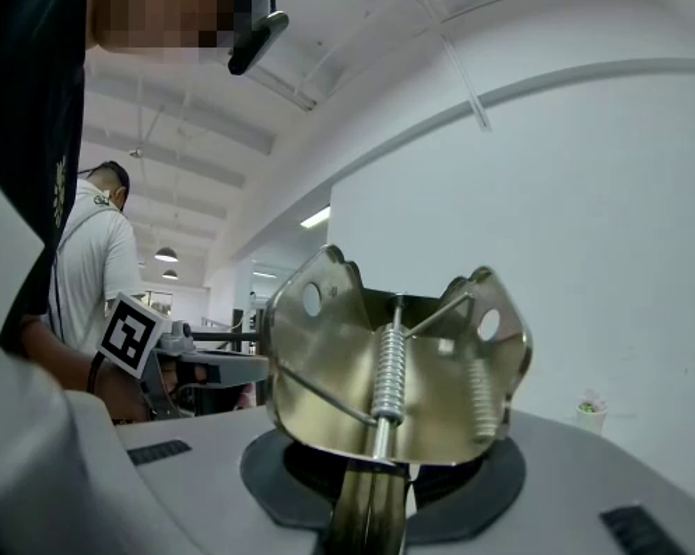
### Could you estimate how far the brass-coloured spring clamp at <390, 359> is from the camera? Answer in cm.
9.7

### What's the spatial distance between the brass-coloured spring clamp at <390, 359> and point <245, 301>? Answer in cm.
497.6

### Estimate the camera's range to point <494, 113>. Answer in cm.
62.3

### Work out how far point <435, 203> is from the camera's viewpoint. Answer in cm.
79.8

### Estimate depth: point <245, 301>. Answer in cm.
450.4

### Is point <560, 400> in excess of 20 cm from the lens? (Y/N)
Y

